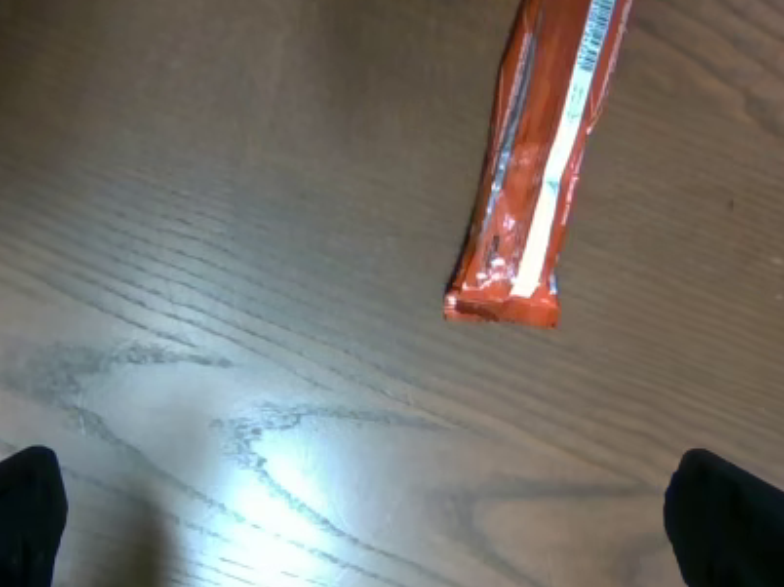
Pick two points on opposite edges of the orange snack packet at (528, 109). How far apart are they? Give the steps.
Actual span ~ 4.0 cm
Endpoints: (495, 100), (591, 126)
Span in pixels = sqrt((591 - 495)**2 + (126 - 100)**2) = 99 px
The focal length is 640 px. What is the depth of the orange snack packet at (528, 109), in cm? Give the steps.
Depth = focal length * actual span / span in pixels = 640 * 4.0 / 99 = 25.9 cm
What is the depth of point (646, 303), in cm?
30.0
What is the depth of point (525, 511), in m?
0.316
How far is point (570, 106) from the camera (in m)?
0.256
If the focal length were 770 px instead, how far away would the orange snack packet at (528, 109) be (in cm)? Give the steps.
Depth = focal length * actual span / span in pixels = 770 * 4.0 / 99 = 31.1 cm
